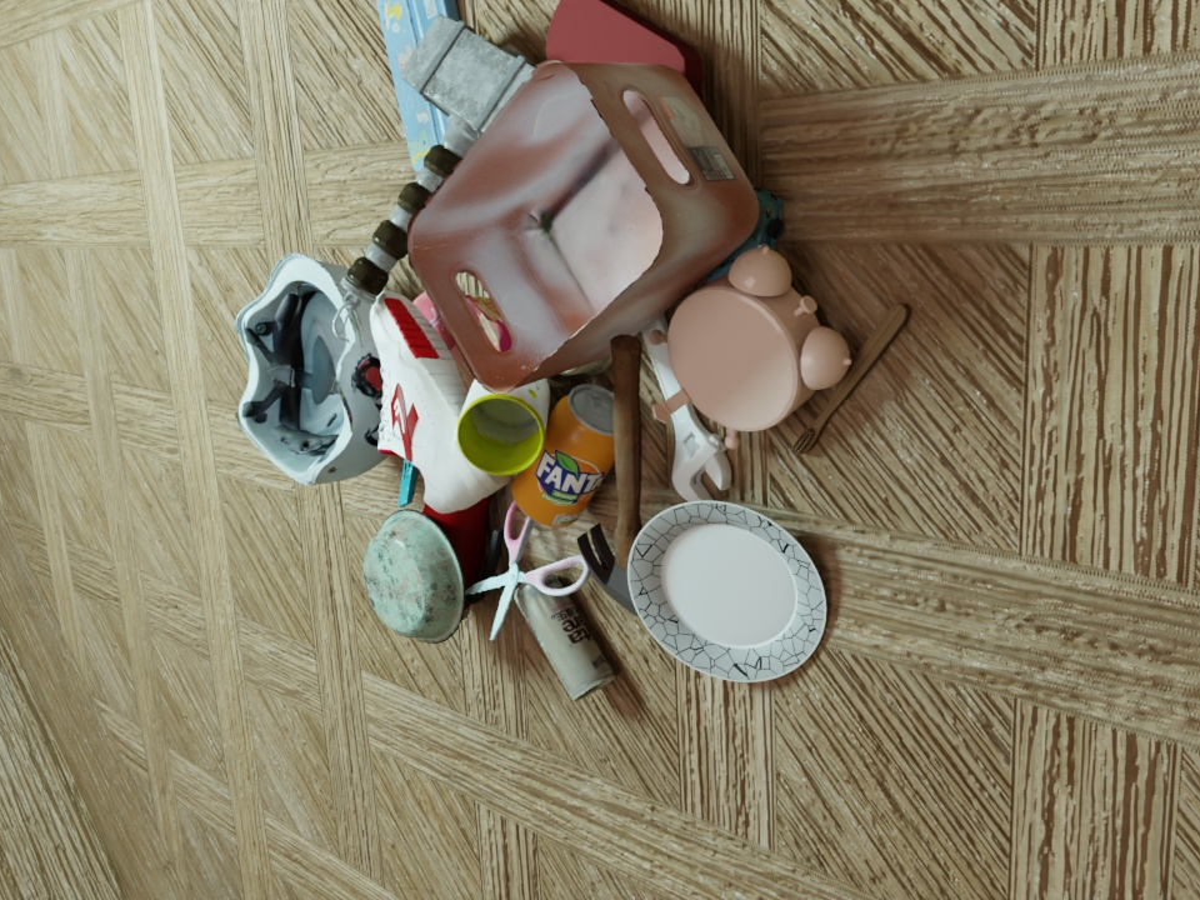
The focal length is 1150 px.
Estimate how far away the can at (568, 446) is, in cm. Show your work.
Opposite edges: (608, 389), (536, 522)
Actual size across the line of sight ≈ 15.2 cm
Size in the image = √((608 - 536)² + (522 - 389)²) = 151 px
Distance = focal length × actual size / size in the image = 1150 × 15.2 / 151 = 115.8 cm
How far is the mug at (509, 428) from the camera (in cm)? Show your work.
Opposite edges: (514, 389), (514, 476)
Actual size across the line of sight ≈ 8.3 cm
Size in the image = 476 - 389 = 87 px
Distance = focal length × actual size / size in the image = 1150 × 8.3 / 87 = 109.7 cm
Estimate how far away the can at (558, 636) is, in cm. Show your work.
Opposite edges: (525, 586), (586, 694)
Actual size across the line of sight ≈ 13.5 cm
Size in the image = √((586 - 525)² + (694 - 586)²) = 124 px
Distance = focal length × actual size / size in the image = 1150 × 13.5 / 124 = 125.2 cm
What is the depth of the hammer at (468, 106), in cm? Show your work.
Opposite edges: (520, 55), (335, 331)
Actual size across the line of sight ≈ 32.5 cm
Size in the image = √((520 - 335)² + (331 - 55)²) = 332 px
Distance = focal length × actual size / size in the image = 1150 × 32.5 / 332 = 112.6 cm
